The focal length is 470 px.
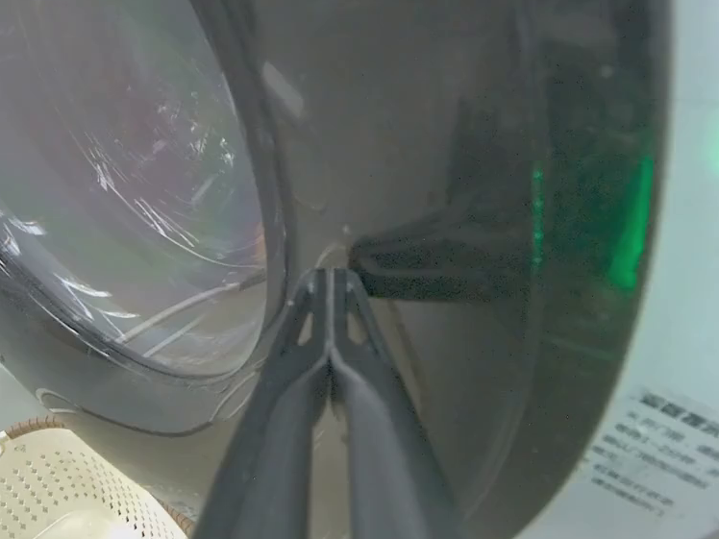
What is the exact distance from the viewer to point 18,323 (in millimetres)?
308

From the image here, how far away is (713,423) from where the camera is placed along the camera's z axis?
123mm

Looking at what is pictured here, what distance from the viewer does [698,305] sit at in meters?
0.109

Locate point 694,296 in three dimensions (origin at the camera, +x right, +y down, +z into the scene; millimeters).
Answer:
(73, 6, 108)

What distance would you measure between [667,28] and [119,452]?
33.4 cm

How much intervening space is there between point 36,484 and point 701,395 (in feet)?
1.895

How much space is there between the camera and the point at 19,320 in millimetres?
308

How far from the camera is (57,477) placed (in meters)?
0.477

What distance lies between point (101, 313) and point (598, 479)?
0.939 ft

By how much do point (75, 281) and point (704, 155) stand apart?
13.18 inches

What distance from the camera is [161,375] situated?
266 mm

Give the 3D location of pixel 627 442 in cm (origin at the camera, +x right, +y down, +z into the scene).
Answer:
(7.6, 4.9, 14.0)

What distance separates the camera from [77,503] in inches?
19.94

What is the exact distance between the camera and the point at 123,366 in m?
0.283

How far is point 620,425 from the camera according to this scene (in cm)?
13.7

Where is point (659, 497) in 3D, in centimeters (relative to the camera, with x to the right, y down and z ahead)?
(8.9, 6.8, 14.6)
